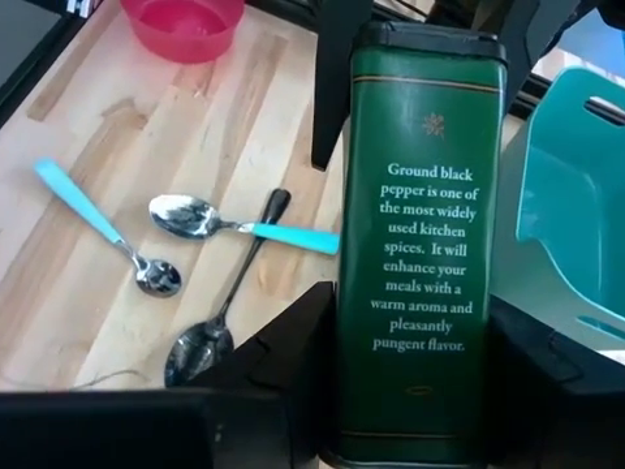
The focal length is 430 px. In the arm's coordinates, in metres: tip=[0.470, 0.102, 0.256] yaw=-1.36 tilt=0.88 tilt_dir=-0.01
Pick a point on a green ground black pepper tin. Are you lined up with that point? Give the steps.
Green ground black pepper tin: pixel (423, 235)
Where the gripper would land if lowered straight down: (399, 303)
Error right in the picture ≈ -0.008 m, ignoring height (the point only appears right of the landing spot because of the viewpoint)
Error up in the picture ≈ 0.000 m
Picture right, in the arm's axes = (cos(yaw), sin(yaw)) = (cos(-1.36), sin(-1.36)) = (0.209, -0.978)
Picture up, in the arm's axes = (-sin(yaw), cos(yaw)) = (0.978, 0.209)
Move = error right × picture right + error up × picture up = -0.008 × (0.209, -0.978) + 0.000 × (0.978, 0.209) = (-0.002, 0.008) m
Target = tip + move = (0.470, 0.102) + (-0.002, 0.008) = (0.468, 0.110) m
Length of the move = √((-0.002)² + 0.008²) = 0.008 m
Lined up (within 0.02 m)? 0.008 < 0.02, so yes
